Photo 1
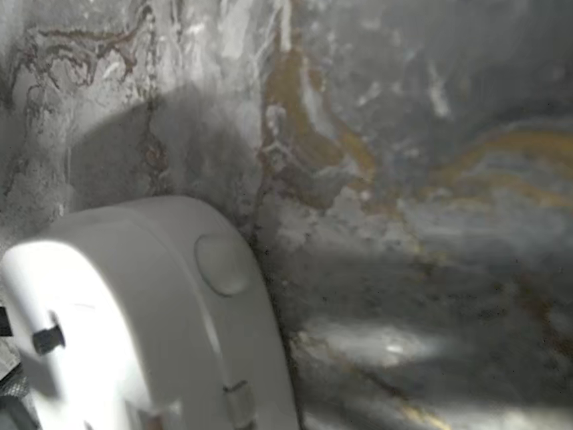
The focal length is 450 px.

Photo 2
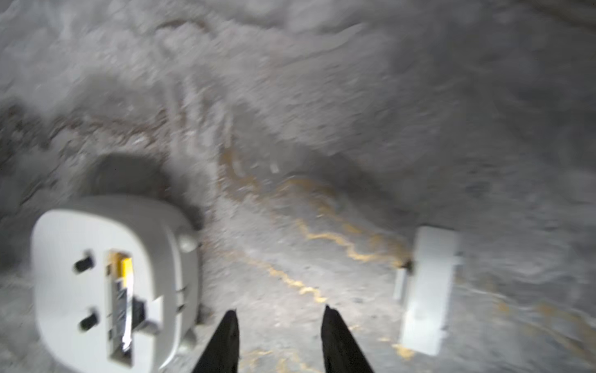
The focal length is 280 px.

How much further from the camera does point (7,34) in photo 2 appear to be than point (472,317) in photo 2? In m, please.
Around 0.057 m, I think.
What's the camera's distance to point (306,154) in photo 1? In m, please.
Close to 0.095 m.
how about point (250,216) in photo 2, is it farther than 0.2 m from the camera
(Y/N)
N
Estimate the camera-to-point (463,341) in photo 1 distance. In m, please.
Looks like 0.085 m.
